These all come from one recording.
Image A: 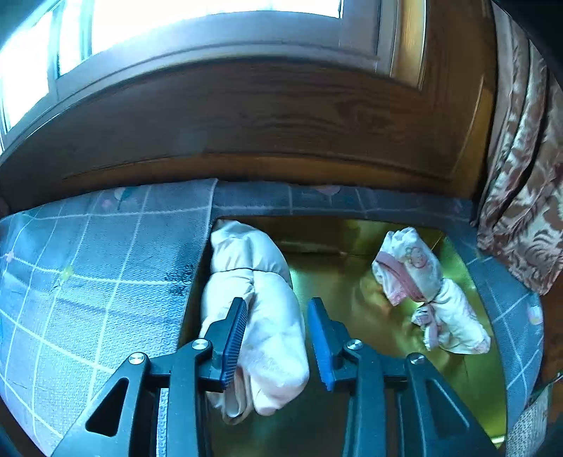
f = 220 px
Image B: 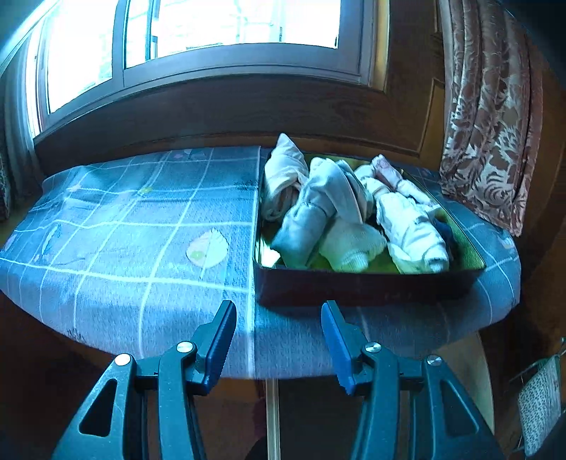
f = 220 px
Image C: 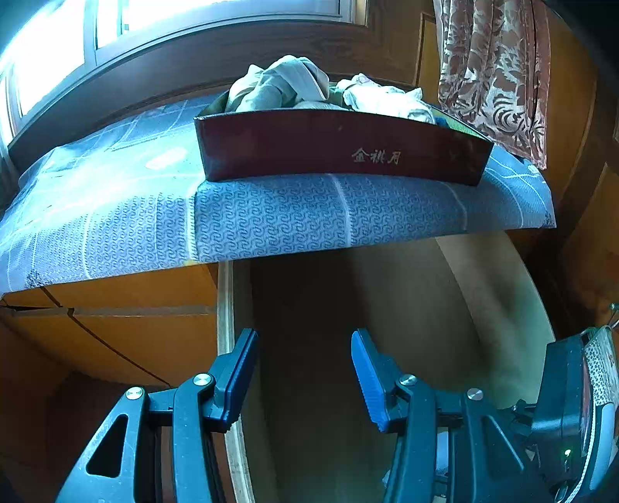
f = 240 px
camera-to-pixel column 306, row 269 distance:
15.7 inches
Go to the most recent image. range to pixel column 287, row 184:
6.4 inches
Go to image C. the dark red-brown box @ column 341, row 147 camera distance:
6.2 inches
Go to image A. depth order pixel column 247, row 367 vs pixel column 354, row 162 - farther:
pixel column 354, row 162
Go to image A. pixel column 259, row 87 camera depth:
9.6 inches
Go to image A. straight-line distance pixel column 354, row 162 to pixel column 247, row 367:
13.0 inches
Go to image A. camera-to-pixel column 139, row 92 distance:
8.9 inches
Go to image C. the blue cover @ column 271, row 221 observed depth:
6.1 inches
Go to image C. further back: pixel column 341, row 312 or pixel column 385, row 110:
pixel column 341, row 312
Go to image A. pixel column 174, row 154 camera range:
12.2 inches
